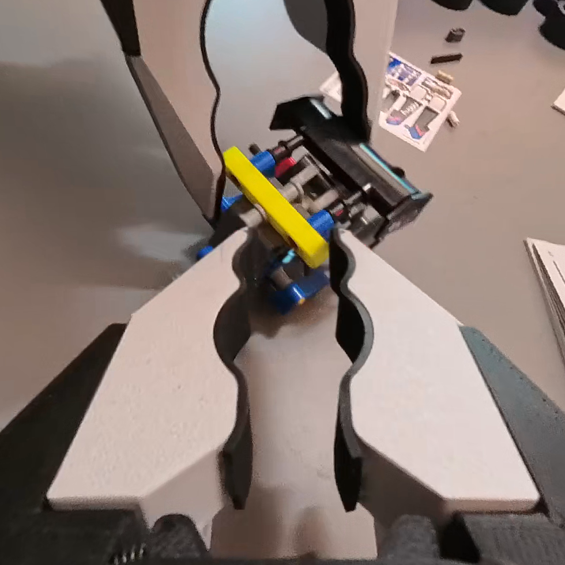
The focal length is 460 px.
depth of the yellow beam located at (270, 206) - 6 inches
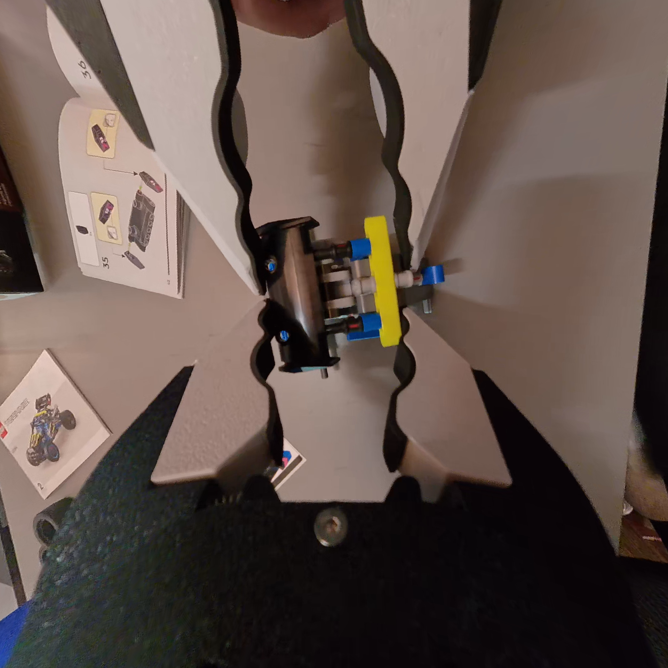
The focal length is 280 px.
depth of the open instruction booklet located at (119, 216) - 8 inches
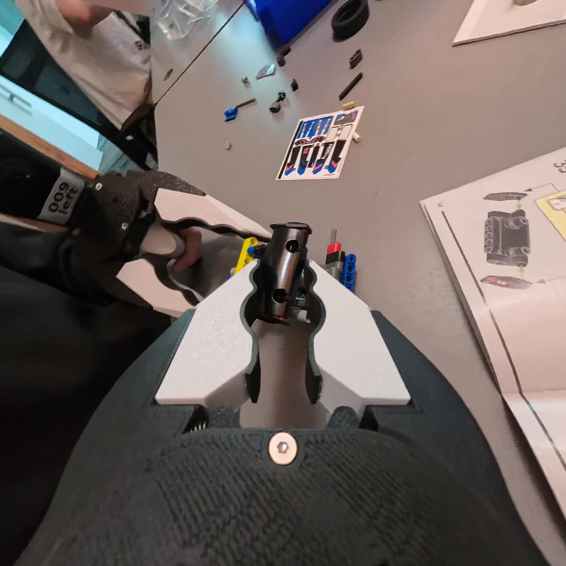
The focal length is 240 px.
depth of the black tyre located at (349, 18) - 11 inches
